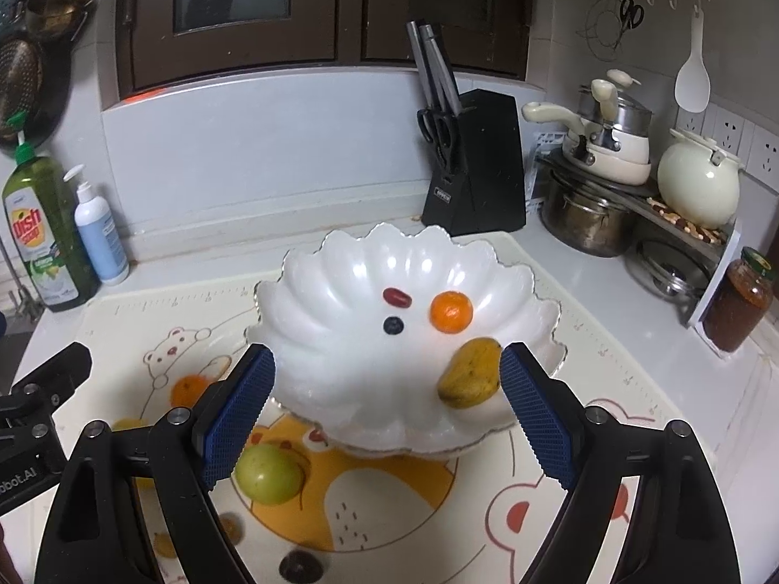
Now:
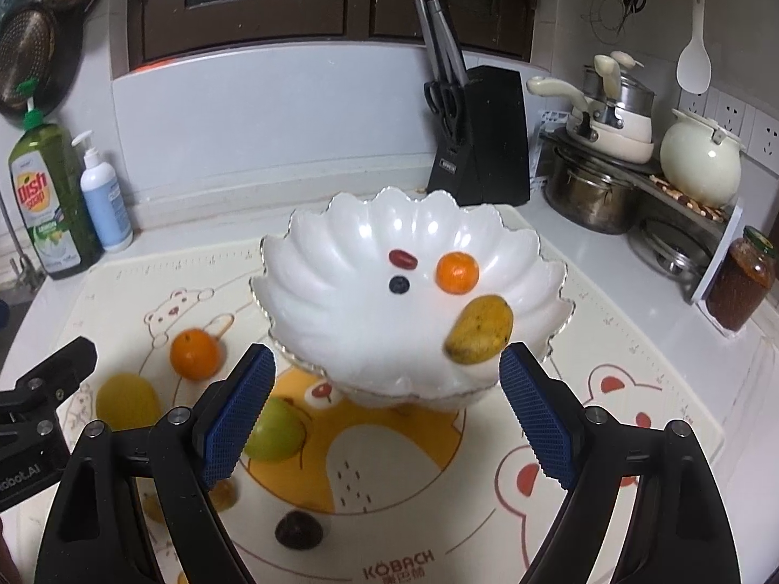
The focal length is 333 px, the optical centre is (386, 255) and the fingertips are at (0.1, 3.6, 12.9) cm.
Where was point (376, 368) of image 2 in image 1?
[370, 413]
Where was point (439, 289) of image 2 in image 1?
[433, 328]
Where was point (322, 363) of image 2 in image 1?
[317, 414]
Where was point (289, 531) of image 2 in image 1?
[292, 569]
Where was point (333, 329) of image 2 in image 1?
[328, 373]
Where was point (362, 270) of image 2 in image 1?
[356, 309]
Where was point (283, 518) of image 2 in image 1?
[286, 556]
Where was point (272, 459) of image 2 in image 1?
[273, 501]
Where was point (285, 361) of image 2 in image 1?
[280, 412]
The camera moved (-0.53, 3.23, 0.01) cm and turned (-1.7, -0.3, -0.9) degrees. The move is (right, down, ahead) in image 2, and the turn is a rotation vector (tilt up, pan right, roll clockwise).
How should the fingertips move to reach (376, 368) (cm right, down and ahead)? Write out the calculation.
Same point in image 1: (370, 413)
Lens distortion: too large to triangulate
Estimated depth ≈ 26.5 cm
Right of the camera ≈ -0.8 cm
Down from the camera ≈ 9.4 cm
From the fingertips = (right, down, depth) - fingertips = (-0.8, 9.4, 26.5) - (0.1, 3.6, 12.9) = (-0.9, 5.8, 13.6) cm
Between the fingers? no
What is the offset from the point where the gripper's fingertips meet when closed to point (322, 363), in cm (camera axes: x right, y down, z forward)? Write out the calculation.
Same point in image 1: (317, 414)
Lens distortion: too large to triangulate
Estimated depth ≈ 24.3 cm
Right of the camera ≈ -4.9 cm
Down from the camera ≈ 8.3 cm
From the fingertips = (right, down, depth) - fingertips = (-4.9, 8.3, 24.3) - (0.1, 3.6, 12.9) = (-5.0, 4.7, 11.4) cm
Between the fingers? no
